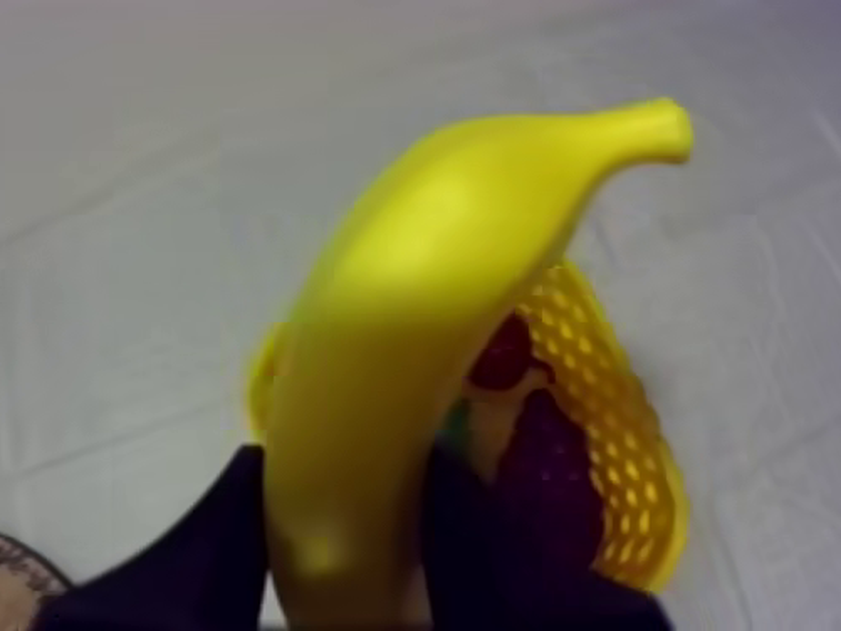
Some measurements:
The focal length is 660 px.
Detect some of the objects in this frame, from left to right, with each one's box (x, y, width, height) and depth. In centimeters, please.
1. red toy fruit: [468, 314, 64, 77], 36.4 cm
2. yellow plastic basket: [517, 262, 171, 329], 31.0 cm

